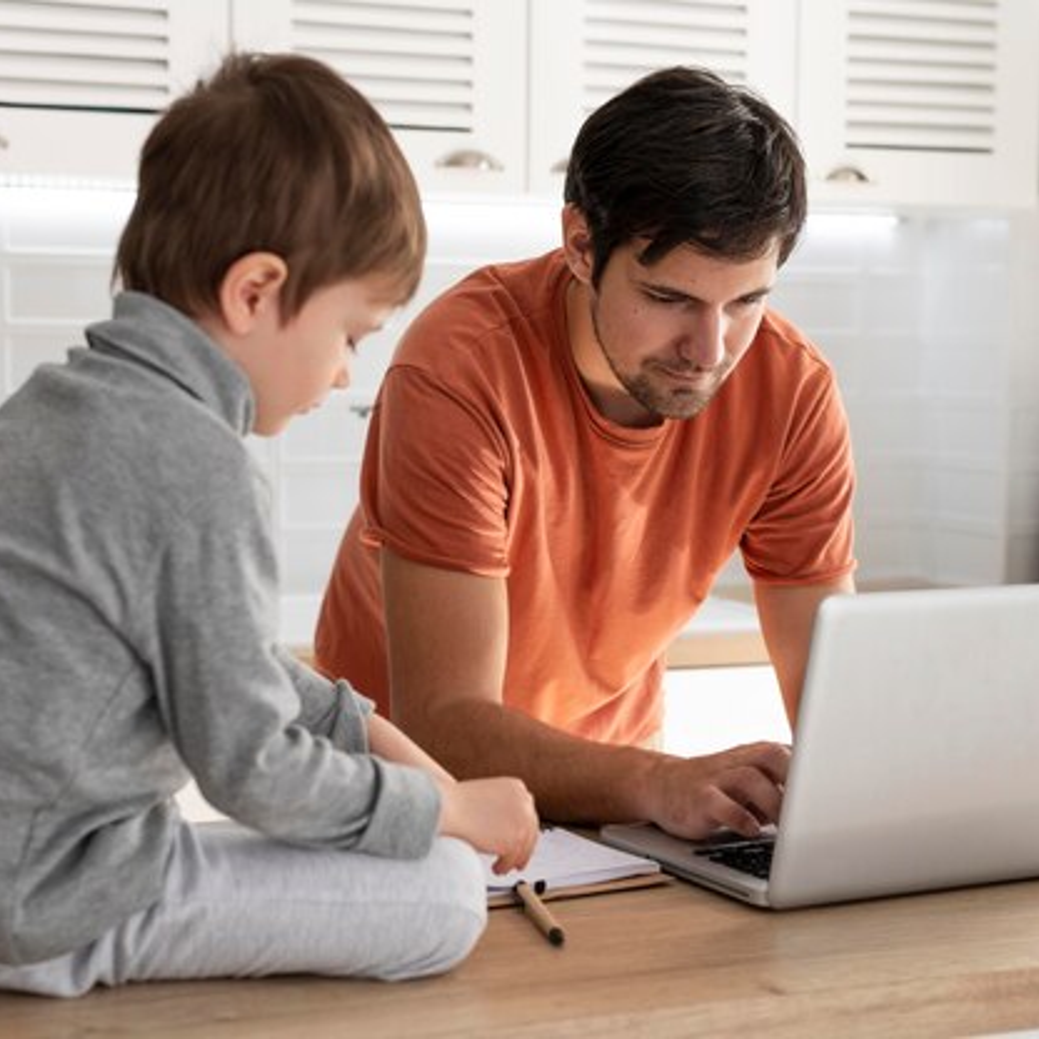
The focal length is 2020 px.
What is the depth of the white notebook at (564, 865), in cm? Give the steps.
Edges: (487, 881), (659, 865)
Real span ~ 13.1 cm
Span in pixels = sqrt((659 - 487)**2 + (881 - 865)**2) = 173 px
Distance from the camera = focal length * real span / span in pixels = 2020 * 13.1 / 173 = 153.0 cm
